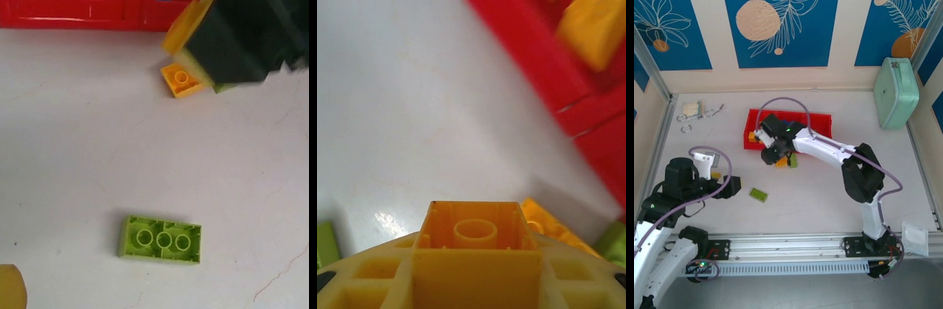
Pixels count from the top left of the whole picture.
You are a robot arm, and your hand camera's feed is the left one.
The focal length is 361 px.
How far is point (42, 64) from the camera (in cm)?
31.7
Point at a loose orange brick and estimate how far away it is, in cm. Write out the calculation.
Pixel: (182, 78)
Edge pixels: (174, 62), (189, 94)
Size in the image = √((189 − 174)² + (94 − 62)²) = 35 px
Real size ≈ 3.5 cm
Distance from the camera = focal length × real size ÷ size in the image = 361 × 3.5 ÷ 35 = 36.1 cm
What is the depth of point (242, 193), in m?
0.358
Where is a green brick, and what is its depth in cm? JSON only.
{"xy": [161, 239], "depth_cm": 29.3}
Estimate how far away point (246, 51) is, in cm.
22.4
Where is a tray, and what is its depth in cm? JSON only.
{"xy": [69, 16], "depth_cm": 30.7}
